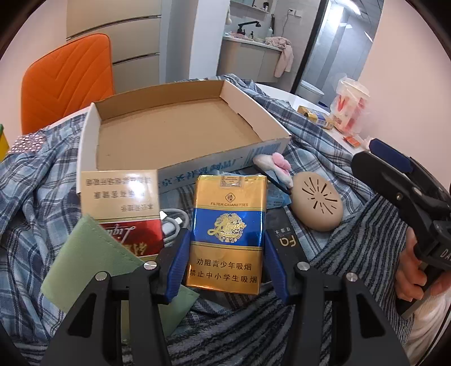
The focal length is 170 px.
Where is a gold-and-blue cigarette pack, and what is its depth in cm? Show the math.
Position in the image: (226, 254)
Edges: (192, 229), (262, 235)
Span in the image = √((262 − 192)² + (235 − 229)²) = 70 px
True span ≈ 4.8 cm
Distance from the camera = focal length × true span / span in the image = 170 × 4.8 / 70 = 11.7 cm
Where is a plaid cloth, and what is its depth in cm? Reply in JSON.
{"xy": [230, 329], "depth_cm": 8.0}
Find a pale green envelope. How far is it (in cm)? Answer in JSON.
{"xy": [90, 250], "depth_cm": 7.3}
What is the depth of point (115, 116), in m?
0.227
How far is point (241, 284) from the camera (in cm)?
10.1
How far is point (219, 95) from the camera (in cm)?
30.3
